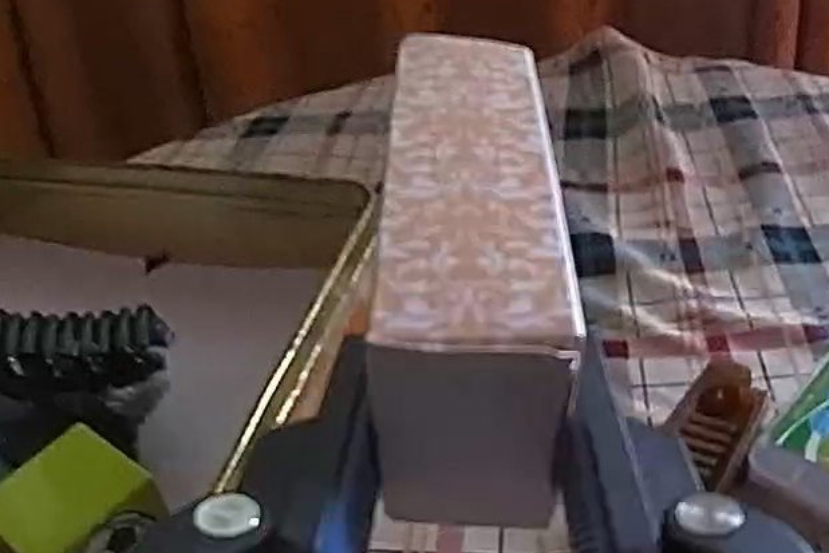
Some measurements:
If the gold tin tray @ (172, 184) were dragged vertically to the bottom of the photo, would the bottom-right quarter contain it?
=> No
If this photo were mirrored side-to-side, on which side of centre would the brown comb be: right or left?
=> Left
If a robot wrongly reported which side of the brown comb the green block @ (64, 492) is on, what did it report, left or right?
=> Right
